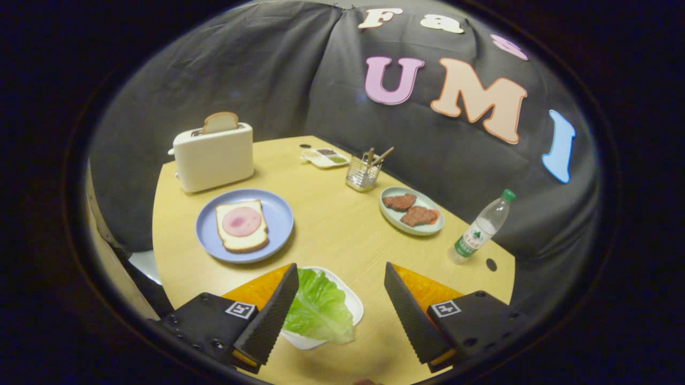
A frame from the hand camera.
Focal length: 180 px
<question>How far back from the lens is the spot at (408, 297), in cm? A rough figure will do. Return JSON.</question>
<answer>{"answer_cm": 8}</answer>
<question>Calculate the distance from the spot at (453, 205) to the spot at (393, 89). Report lengths in cm. A rough figure will do. Return JSON.</question>
<answer>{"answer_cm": 61}</answer>
<question>Let me know the depth of the spot at (433, 191). Report lengths in cm. A rough figure will do. Return JSON.</question>
<answer>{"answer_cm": 65}</answer>
<question>Which lies at the greater depth: the spot at (393, 89) or the spot at (373, 247)? Return JSON.</question>
<answer>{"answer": "spot at (393, 89)"}</answer>
<question>The spot at (407, 239) — depth, in cm? A rough figure will do. Return JSON.</question>
<answer>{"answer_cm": 39}</answer>
<question>Report the depth value at the spot at (453, 205). Report lengths in cm. A rough figure will do. Return JSON.</question>
<answer>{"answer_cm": 61}</answer>
